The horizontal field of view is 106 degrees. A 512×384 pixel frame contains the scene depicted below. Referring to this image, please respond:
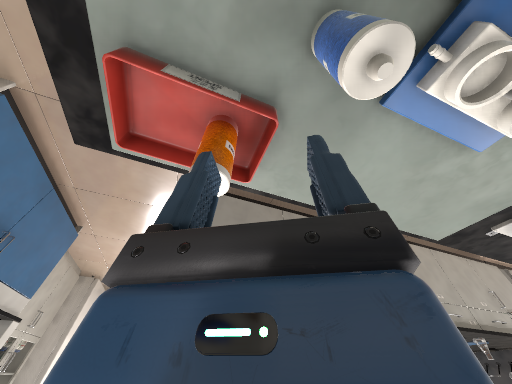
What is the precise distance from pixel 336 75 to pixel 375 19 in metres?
0.04

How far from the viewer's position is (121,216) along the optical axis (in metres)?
1.90

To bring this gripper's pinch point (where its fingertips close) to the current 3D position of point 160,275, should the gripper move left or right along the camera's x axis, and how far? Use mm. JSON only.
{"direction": "left", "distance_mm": 33}

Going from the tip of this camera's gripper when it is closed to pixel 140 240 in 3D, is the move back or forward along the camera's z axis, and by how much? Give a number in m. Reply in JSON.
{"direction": "back", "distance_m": 0.078}

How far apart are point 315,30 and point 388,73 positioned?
12.3 cm

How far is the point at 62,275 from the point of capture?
244.0 cm

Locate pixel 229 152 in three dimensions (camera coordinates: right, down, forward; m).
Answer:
(-0.031, -0.046, 0.225)

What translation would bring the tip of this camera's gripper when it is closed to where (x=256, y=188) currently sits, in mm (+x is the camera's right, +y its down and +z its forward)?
(-3, 18, 233)

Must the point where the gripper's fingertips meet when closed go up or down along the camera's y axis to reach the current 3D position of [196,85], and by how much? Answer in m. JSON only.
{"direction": "up", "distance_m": 0.095}

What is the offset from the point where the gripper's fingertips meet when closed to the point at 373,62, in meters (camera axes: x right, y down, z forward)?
(0.071, -0.057, -0.028)

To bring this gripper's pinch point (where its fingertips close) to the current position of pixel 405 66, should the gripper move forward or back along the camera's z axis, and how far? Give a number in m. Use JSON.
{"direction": "back", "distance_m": 0.022}

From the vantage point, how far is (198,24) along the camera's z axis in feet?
0.68

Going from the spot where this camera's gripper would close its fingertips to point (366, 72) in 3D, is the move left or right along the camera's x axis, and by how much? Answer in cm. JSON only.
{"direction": "right", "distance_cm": 7.2}

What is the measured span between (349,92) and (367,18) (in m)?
0.05

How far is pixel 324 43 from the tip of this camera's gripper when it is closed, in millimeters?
120

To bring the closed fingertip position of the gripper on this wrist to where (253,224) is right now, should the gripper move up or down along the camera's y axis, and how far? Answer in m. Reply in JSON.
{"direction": "down", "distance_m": 0.037}

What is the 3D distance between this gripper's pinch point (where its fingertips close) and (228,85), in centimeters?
15.5

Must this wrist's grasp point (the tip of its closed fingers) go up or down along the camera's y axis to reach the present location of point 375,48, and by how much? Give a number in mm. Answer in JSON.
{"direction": "up", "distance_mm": 66}

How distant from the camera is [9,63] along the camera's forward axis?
98.0 cm

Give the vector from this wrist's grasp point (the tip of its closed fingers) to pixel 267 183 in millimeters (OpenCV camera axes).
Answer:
(19, 9, 223)
